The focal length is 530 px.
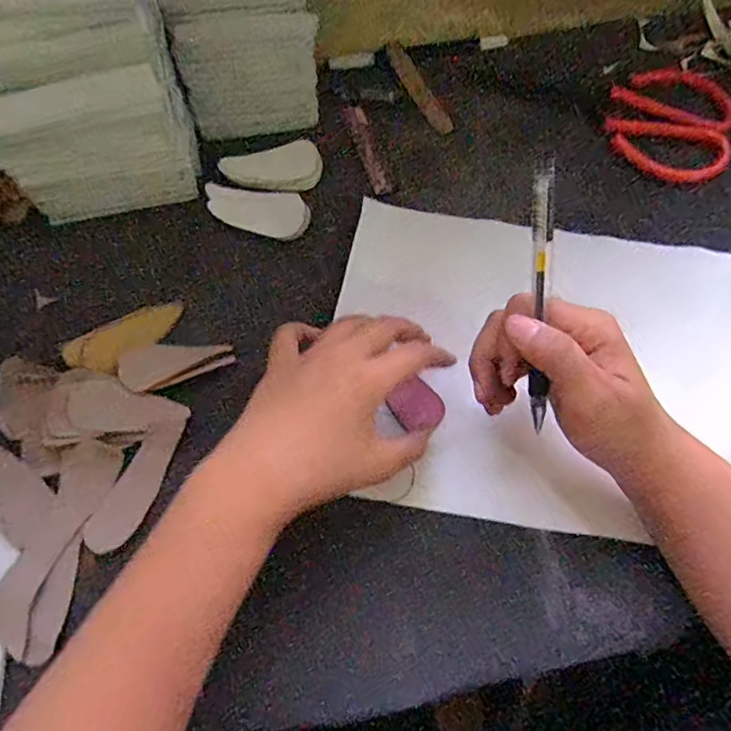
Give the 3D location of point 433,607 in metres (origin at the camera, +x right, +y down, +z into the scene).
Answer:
(0.041, 0.147, 0.323)

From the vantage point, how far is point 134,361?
1.124ft

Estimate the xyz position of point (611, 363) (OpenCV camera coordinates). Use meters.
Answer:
(0.117, -0.001, 0.254)

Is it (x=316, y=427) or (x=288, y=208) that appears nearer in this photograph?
(x=316, y=427)

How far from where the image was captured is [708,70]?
422 mm

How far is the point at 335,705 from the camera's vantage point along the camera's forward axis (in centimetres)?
29.7

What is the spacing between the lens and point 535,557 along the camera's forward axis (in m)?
0.321

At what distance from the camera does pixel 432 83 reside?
0.424 metres

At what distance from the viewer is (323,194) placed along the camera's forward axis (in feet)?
1.269

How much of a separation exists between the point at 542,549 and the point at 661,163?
0.973ft

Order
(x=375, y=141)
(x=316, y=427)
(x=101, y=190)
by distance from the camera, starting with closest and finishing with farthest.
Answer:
(x=316, y=427) < (x=101, y=190) < (x=375, y=141)

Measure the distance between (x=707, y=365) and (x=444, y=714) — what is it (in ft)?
0.898

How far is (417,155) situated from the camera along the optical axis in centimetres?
41.1

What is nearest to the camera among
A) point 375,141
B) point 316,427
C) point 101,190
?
point 316,427

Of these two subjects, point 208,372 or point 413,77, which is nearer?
point 208,372

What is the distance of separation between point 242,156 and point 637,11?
33.9 centimetres

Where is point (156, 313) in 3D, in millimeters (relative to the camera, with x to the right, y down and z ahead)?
(-139, -34, 356)

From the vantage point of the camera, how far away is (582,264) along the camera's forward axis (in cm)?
38.7

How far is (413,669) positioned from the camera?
31.0 centimetres

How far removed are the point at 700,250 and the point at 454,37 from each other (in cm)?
25.1

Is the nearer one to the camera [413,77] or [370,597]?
[370,597]

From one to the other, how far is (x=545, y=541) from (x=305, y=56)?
1.184ft

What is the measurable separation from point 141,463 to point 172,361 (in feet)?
0.217
